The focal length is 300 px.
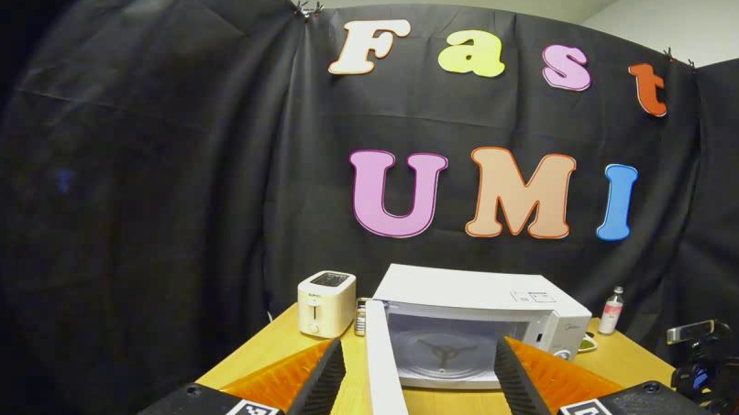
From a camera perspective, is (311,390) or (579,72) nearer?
(311,390)

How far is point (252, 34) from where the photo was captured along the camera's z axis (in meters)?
0.773

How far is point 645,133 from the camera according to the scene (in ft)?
2.172

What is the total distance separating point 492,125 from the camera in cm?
82.1

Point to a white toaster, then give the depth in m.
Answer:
(326, 303), 0.682 m

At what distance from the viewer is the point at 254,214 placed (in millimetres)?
932

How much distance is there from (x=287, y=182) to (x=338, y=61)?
1.726 feet

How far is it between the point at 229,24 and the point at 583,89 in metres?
1.199

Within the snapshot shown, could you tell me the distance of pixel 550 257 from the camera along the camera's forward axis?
0.776 metres

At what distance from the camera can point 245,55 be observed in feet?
2.539

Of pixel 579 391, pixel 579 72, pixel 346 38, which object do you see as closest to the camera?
pixel 579 391

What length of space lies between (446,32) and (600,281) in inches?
45.23

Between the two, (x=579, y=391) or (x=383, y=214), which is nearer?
(x=579, y=391)

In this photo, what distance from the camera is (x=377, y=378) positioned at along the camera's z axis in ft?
0.862

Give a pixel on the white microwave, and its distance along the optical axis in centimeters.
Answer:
(477,303), 45.5 centimeters

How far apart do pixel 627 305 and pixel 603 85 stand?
945 mm

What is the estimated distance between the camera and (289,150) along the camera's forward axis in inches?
37.46

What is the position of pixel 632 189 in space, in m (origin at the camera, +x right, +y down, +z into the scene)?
(0.860, -0.078, 0.682)

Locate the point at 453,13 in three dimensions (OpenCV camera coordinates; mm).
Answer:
(272, -843, 848)
